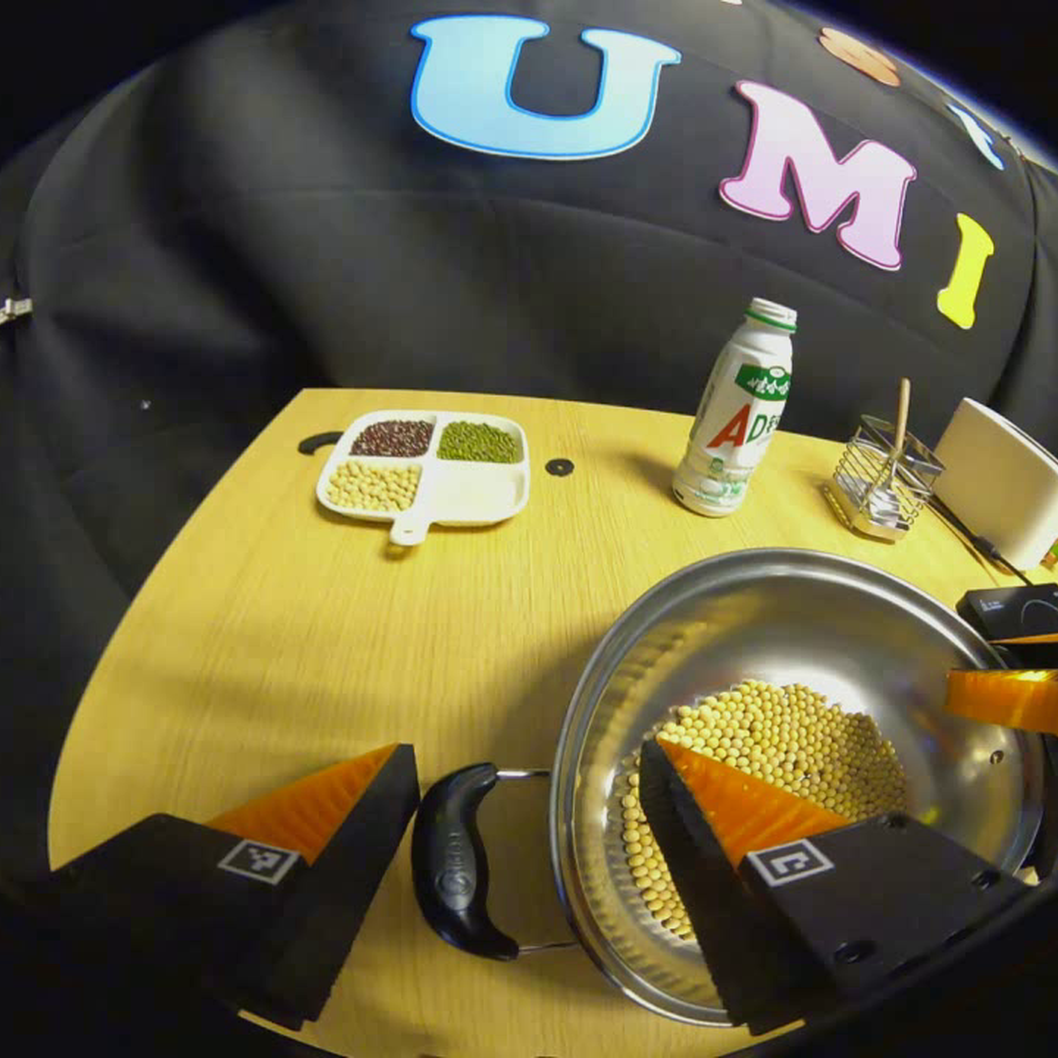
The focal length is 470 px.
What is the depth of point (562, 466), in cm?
40.4
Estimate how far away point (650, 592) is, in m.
0.19
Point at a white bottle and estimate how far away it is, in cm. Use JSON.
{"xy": [748, 384], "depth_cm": 29.2}
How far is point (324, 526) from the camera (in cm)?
30.6
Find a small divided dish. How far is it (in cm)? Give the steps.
Position in the image: (468, 494)
Edge pixels: (319, 478), (529, 478)
Size in the image = 529 - 319 = 210 px
Actual size ≈ 16.0 cm
Distance = focal length * actual size / size in the image = 470 * 16.0 / 210 = 35.8 cm
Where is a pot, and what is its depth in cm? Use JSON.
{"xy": [775, 614], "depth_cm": 22.9}
